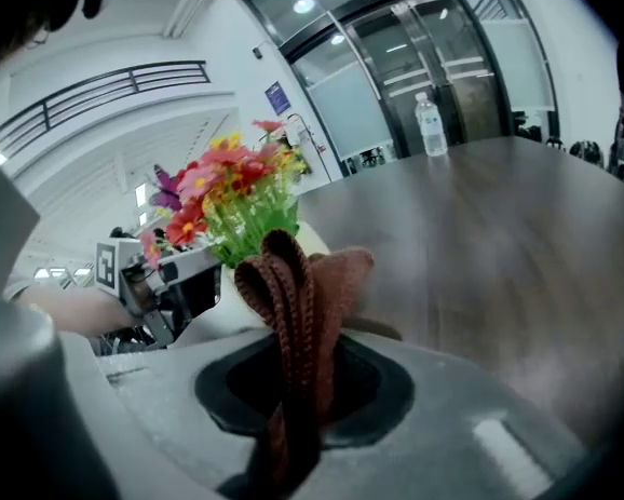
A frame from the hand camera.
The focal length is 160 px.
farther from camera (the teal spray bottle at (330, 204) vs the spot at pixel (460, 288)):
can't see any teal spray bottle
depth at the bottle at (429, 126):
347 millimetres
